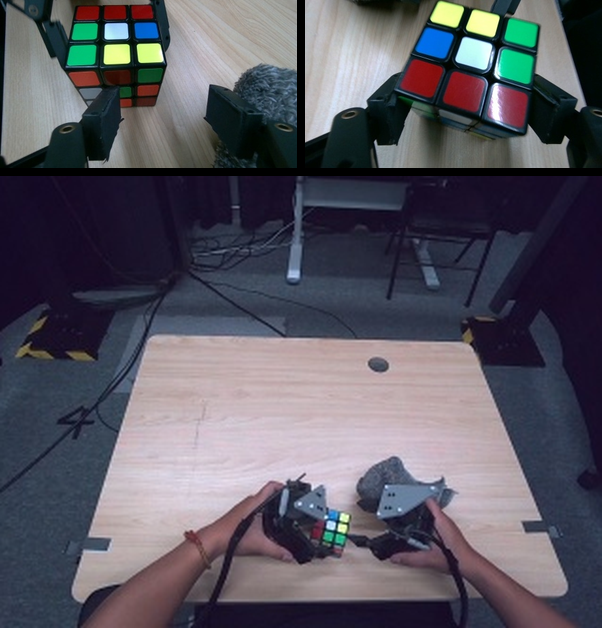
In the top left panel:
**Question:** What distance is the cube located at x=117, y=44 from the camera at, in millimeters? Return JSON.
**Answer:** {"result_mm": 83}

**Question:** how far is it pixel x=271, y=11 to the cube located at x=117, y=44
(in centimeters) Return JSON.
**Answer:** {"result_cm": 24}

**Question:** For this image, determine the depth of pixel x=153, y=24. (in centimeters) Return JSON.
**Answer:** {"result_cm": 9}

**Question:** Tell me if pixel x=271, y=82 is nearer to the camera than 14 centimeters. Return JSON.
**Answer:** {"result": true}

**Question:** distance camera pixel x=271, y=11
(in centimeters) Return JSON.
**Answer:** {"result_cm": 21}

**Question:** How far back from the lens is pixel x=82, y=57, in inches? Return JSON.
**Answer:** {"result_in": 3}

